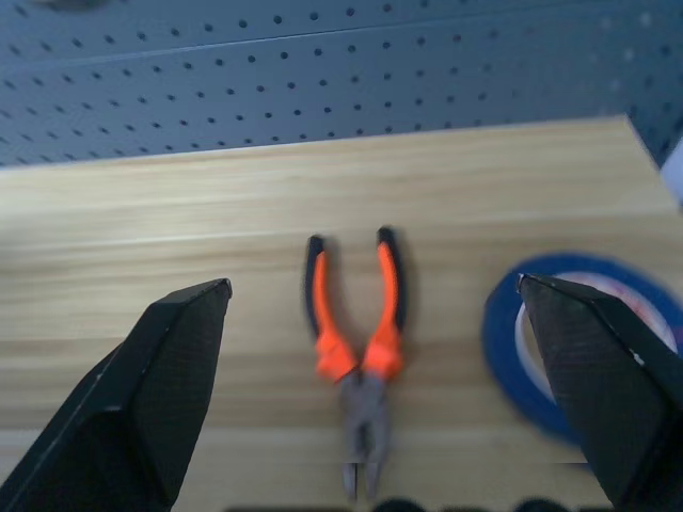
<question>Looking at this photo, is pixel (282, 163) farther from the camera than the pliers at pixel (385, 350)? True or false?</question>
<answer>True</answer>
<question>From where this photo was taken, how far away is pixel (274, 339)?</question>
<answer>25.5cm</answer>
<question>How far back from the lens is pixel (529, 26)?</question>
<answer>28.8cm</answer>
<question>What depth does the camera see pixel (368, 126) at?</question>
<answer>35.2cm</answer>
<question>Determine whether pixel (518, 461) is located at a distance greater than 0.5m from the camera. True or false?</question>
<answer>False</answer>
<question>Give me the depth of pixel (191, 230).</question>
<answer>30.9cm</answer>
